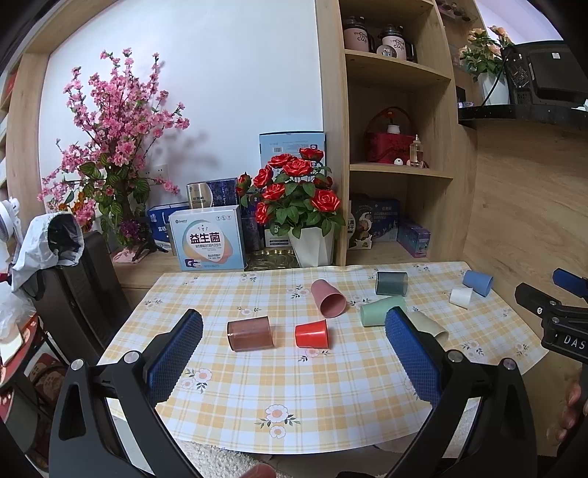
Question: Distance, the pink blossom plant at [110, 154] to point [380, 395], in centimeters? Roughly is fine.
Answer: 121cm.

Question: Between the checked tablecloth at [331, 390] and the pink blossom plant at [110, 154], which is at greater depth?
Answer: The pink blossom plant.

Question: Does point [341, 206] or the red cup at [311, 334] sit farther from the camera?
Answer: Point [341, 206].

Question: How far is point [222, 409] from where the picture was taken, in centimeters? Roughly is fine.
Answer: 32cm.

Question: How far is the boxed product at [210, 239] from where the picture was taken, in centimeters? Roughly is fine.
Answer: 81cm.

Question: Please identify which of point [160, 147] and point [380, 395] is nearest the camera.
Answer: Point [380, 395].

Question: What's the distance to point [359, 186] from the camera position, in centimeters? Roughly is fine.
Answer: 101cm.

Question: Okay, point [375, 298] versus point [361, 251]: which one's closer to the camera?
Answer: Point [375, 298].

